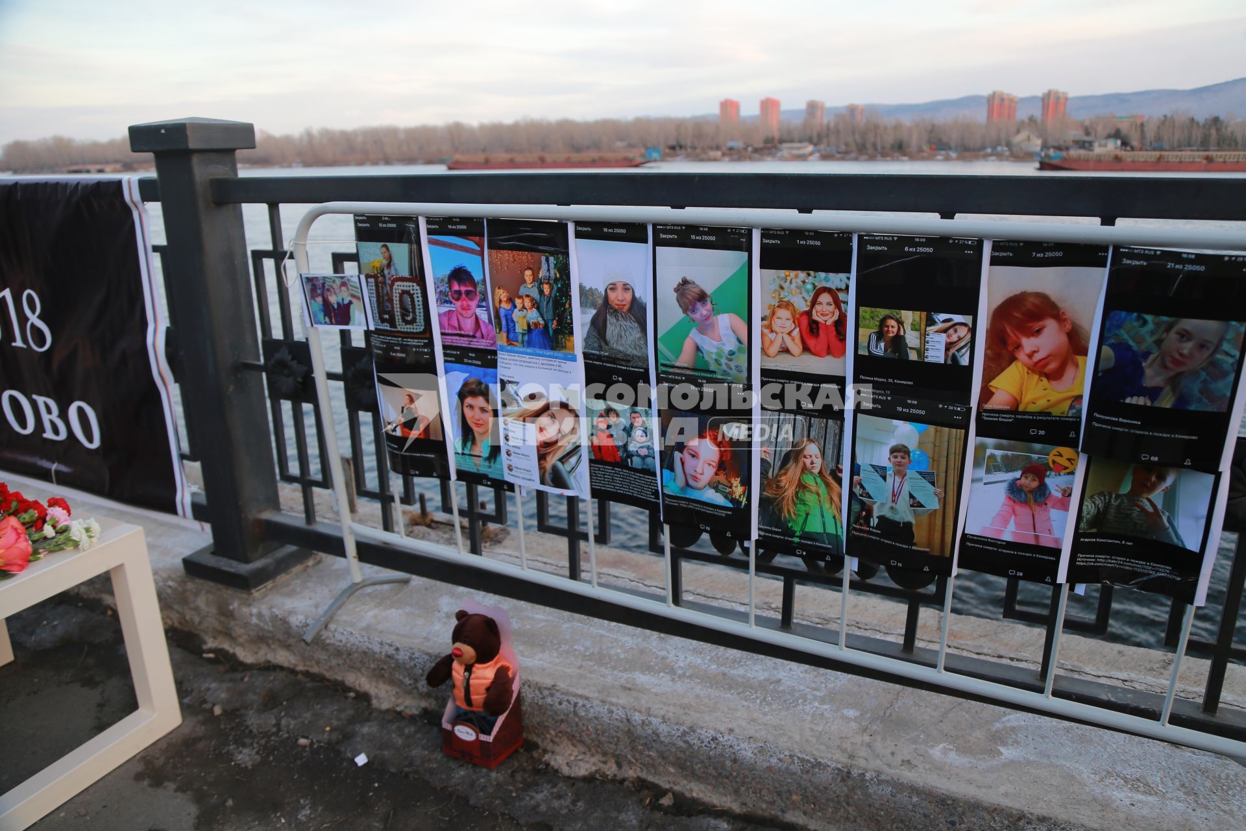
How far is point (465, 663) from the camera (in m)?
2.604
